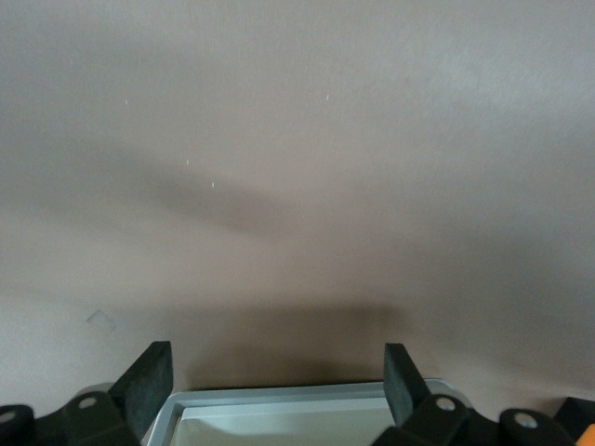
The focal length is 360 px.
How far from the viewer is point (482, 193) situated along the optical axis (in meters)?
0.292

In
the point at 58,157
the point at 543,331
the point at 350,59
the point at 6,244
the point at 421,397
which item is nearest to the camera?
the point at 421,397

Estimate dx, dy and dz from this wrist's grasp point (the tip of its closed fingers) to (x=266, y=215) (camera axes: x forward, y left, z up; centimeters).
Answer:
(13.1, 1.8, 7.2)

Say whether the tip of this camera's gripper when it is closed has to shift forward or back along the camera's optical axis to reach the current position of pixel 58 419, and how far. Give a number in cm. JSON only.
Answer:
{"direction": "back", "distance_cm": 6.1}

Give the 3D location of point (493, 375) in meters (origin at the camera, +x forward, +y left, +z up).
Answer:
(0.368, -0.199, -0.154)

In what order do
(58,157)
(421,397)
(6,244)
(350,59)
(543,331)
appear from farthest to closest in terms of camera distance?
(543,331), (6,244), (58,157), (350,59), (421,397)

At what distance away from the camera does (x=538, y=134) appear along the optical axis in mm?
274

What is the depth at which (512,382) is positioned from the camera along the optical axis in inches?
14.65

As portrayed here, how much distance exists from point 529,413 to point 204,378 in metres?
0.326

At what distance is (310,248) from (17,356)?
0.306 meters

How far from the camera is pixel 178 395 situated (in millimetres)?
353

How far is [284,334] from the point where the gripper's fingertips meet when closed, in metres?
0.184

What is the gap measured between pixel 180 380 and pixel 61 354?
11.6cm

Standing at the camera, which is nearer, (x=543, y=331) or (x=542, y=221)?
(x=542, y=221)

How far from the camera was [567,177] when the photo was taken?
11.33 inches

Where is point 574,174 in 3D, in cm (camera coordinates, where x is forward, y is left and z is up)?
(28.6, -22.0, 4.2)

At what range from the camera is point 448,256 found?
1.028 feet

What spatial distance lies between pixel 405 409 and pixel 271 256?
0.667 ft

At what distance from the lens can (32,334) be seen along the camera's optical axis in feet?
1.107

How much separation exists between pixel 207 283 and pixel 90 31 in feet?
0.682

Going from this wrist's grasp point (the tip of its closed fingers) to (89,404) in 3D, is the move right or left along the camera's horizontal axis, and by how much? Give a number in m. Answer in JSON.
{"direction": "left", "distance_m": 0.050}

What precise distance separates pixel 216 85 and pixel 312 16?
0.081 m

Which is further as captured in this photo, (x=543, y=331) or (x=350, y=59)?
(x=543, y=331)

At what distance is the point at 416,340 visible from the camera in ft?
1.143

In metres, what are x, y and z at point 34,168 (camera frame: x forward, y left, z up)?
(0.277, 0.206, 0.045)

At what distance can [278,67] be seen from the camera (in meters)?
0.253

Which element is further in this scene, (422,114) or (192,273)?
(192,273)
